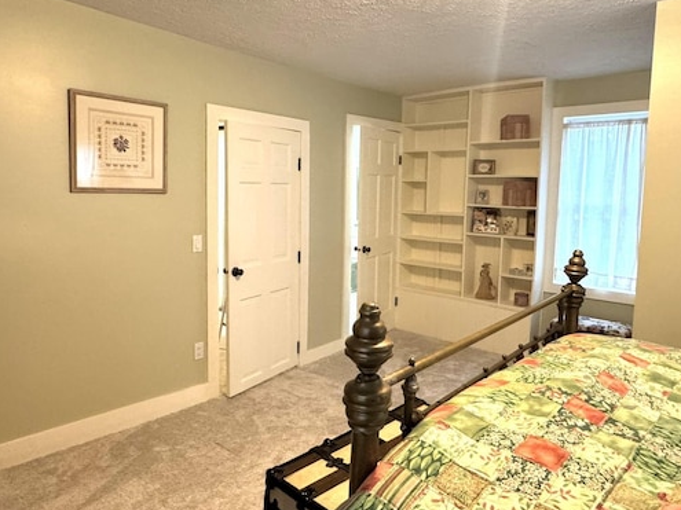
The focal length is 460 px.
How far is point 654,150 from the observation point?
2293mm

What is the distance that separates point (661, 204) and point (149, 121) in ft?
9.41

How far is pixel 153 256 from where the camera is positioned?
2.92 meters

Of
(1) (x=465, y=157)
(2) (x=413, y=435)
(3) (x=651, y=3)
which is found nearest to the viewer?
(2) (x=413, y=435)

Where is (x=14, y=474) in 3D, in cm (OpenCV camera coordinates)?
(-163, 110, 241)

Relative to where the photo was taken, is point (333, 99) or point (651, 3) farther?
point (333, 99)

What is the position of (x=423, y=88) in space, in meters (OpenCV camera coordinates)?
(0.78, -1.58, 4.31)

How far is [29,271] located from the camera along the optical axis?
2443 mm

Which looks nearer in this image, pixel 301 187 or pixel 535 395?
pixel 535 395

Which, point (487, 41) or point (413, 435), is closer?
point (413, 435)

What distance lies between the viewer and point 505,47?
300 cm

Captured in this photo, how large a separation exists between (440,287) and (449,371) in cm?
124

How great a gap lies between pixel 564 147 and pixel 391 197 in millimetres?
1674

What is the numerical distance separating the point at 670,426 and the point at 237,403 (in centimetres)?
261

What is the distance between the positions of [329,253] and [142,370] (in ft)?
5.87

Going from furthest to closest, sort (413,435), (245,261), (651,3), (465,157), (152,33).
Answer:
(465,157)
(245,261)
(152,33)
(651,3)
(413,435)

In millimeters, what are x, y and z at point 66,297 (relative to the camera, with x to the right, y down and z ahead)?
(-1501, 229, 2589)

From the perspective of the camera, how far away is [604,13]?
236cm

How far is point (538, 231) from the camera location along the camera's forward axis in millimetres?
3993

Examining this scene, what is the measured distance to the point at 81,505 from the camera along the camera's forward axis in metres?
2.20

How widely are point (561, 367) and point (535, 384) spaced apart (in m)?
0.20

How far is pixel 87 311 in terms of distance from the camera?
268 centimetres

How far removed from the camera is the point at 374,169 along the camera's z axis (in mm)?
4474
